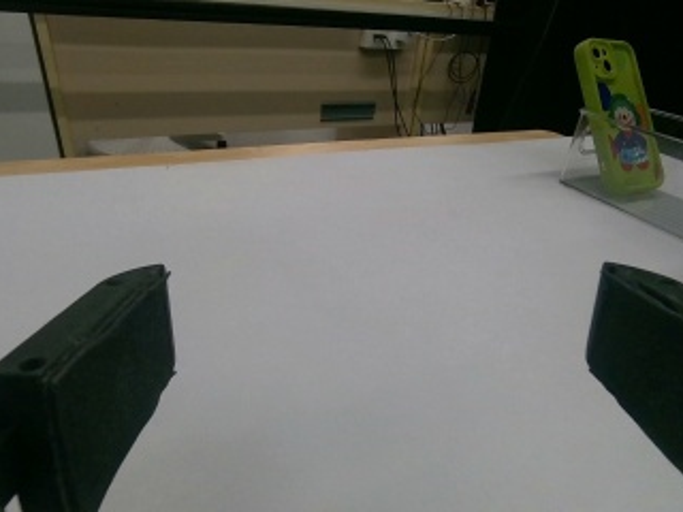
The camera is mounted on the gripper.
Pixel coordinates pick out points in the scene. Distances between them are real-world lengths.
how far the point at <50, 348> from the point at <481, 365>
7.9 in

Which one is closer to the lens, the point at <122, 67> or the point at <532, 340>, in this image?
The point at <532, 340>

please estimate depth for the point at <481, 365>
8.9 in

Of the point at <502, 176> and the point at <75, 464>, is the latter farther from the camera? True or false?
False

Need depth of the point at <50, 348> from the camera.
2.4 in

